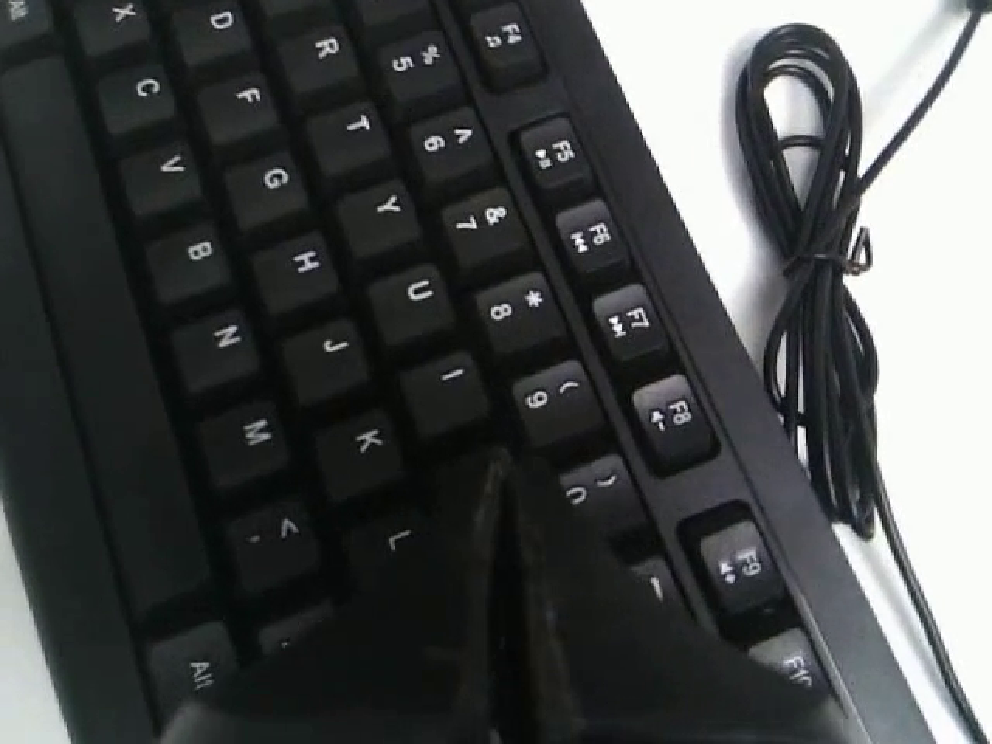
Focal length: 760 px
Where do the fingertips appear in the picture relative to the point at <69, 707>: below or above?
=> above
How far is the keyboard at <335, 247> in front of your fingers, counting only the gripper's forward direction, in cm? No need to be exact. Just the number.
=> 5
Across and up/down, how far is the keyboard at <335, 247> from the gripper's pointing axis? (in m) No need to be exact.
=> left: 0.03; up: 0.04
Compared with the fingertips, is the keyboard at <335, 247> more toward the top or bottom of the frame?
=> top
